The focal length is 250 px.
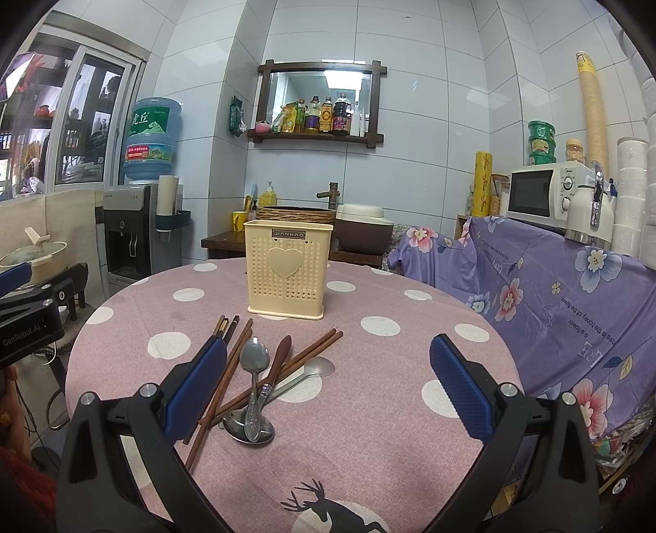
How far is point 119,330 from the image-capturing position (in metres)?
0.29

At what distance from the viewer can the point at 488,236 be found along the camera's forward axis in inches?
37.73

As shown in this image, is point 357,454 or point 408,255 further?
point 408,255

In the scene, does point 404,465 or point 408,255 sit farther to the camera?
point 408,255

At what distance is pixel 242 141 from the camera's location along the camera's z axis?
125.9 cm

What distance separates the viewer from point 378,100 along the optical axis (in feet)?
3.89

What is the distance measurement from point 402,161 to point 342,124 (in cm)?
39.8

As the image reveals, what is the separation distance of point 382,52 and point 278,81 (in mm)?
680

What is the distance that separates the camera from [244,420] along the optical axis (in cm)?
18.7

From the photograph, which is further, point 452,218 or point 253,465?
point 452,218

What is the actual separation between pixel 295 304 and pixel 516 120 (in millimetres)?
1401

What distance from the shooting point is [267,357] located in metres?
0.29

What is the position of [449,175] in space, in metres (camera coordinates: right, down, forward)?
(0.714, -0.523, 1.284)

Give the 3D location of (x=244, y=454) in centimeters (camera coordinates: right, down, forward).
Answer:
(-7.0, 15.9, 15.9)

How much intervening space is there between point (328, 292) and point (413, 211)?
1.02 metres

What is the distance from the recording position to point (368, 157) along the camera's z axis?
4.304ft

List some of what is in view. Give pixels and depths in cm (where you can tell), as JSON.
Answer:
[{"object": "brown wooden chopsticks", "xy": [230, 369]}, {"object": "pink dotted tabletop", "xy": [369, 431], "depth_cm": 19.9}, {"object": "cream perforated plastic holder", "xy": [287, 271], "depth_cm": 40.2}]

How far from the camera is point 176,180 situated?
853mm
